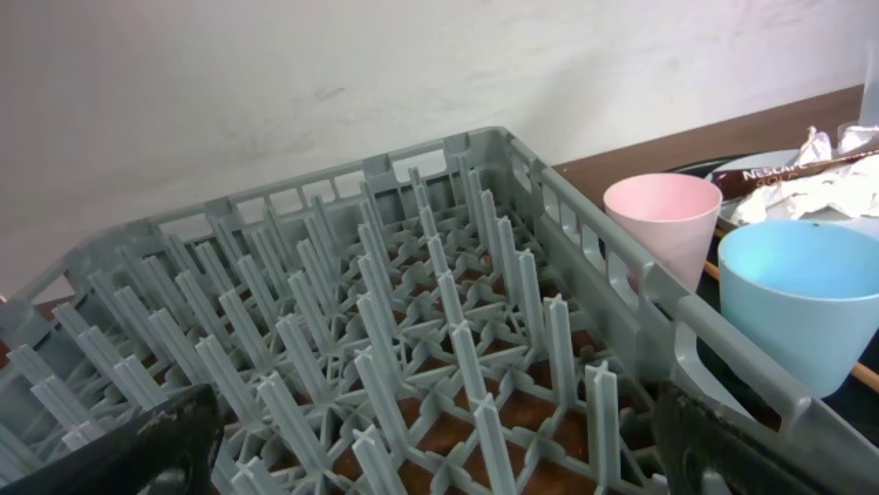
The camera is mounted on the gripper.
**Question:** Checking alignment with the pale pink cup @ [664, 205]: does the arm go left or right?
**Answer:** Right.

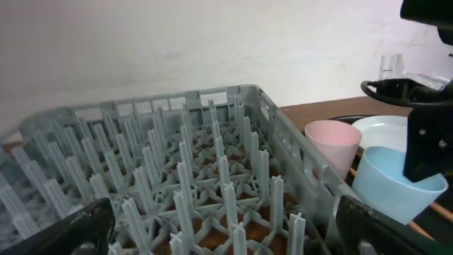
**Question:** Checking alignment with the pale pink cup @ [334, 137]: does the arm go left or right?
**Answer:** Right.

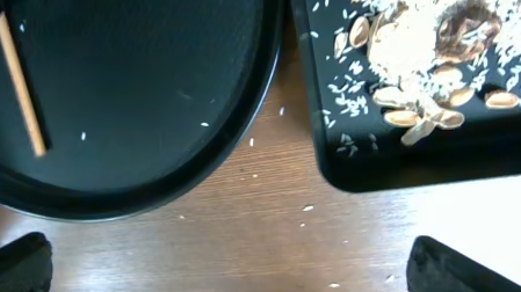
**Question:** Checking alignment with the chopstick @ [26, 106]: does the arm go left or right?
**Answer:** Left.

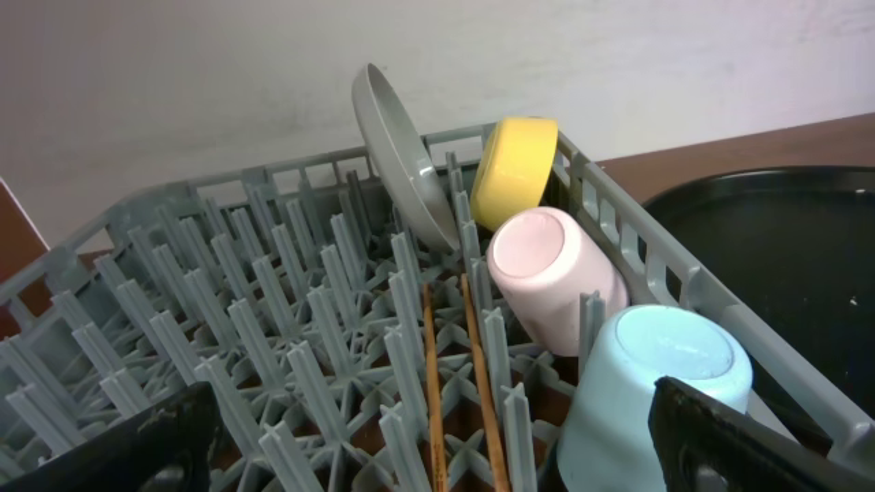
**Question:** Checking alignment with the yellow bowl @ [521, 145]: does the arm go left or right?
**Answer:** Right.

